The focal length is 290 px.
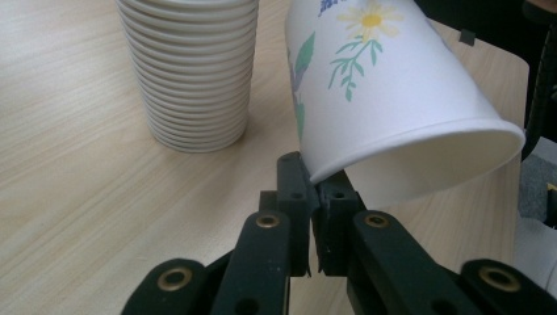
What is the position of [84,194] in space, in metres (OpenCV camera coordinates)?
(-0.112, 0.022, 0.164)

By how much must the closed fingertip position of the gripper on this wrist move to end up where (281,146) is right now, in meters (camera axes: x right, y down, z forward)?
(-0.007, -0.016, 0.101)

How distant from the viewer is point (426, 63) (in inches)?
3.14

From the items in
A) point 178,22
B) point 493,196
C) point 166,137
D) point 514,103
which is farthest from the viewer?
point 514,103

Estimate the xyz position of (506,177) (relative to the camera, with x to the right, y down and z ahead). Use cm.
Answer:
(19.0, 1.7, 23.6)

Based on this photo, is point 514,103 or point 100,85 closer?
point 100,85

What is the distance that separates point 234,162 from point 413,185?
113 mm

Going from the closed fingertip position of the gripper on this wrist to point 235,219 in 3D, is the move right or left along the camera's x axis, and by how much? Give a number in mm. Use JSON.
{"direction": "left", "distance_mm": 35}

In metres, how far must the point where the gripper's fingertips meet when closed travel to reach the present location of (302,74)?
0.039

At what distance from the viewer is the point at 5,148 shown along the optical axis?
0.174 metres

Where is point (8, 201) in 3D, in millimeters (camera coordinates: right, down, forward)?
(-147, 24, 154)

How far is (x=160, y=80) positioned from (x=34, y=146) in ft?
0.328

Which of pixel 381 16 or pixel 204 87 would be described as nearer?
pixel 381 16

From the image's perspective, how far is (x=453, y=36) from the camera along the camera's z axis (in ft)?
1.333

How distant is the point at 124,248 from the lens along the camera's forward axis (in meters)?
0.150

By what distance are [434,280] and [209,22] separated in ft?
0.428

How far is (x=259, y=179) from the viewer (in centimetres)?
19.2

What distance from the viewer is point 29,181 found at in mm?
163

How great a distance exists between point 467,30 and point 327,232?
49.3 cm

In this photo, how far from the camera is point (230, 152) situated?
0.202 meters

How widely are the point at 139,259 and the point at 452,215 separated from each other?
0.203 meters

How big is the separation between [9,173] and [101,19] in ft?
0.625

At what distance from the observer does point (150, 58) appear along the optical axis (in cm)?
14.5

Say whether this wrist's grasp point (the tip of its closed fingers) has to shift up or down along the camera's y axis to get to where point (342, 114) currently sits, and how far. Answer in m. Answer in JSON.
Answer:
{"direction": "up", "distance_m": 0.020}

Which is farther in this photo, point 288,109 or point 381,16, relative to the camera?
point 288,109

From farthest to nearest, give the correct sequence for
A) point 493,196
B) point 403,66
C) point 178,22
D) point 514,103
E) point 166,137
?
point 514,103, point 493,196, point 166,137, point 178,22, point 403,66

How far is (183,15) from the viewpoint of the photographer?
125mm
